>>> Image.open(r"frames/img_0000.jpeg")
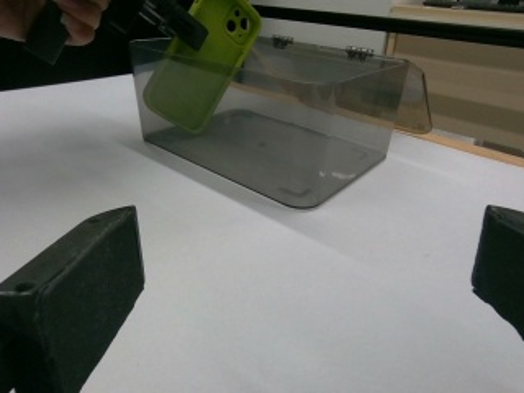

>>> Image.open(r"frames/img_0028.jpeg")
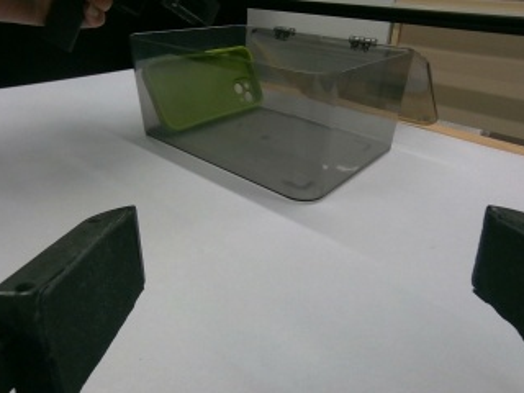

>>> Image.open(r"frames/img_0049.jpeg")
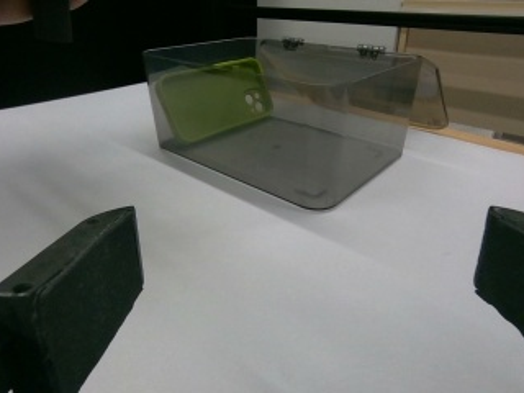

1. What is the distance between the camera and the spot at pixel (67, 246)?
Around 7.3 cm.
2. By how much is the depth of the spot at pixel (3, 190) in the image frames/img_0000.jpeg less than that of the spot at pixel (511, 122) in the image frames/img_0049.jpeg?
95.8 cm.
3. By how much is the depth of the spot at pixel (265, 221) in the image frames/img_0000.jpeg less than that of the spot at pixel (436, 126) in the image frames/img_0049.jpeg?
17.7 cm.
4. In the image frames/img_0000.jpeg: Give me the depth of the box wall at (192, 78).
Around 29.5 cm.
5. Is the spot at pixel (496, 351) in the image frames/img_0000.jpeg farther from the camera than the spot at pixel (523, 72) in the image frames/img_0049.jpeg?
No.
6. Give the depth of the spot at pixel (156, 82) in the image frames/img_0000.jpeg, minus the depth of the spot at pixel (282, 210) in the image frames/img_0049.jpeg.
5.2 cm.
